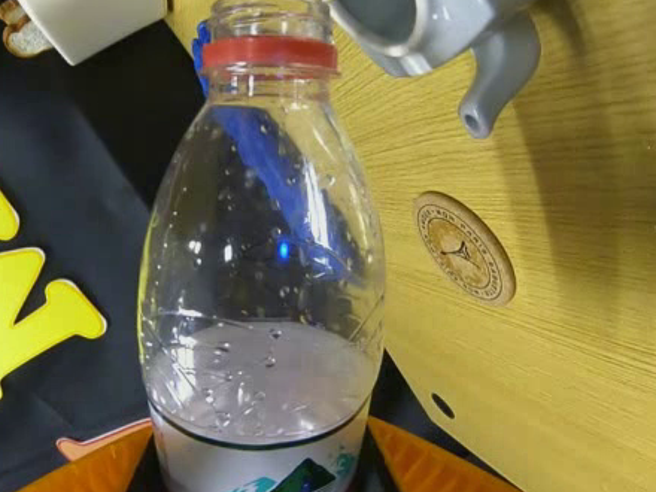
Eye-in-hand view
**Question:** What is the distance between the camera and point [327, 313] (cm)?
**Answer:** Around 9.8 centimetres

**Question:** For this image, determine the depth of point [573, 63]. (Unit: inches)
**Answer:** Around 6.0 inches

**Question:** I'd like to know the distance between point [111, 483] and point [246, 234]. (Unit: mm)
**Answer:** Around 81 millimetres

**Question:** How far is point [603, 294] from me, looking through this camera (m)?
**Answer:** Around 0.222 metres

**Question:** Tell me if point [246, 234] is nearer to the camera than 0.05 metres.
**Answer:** No

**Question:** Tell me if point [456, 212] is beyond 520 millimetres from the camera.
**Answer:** No

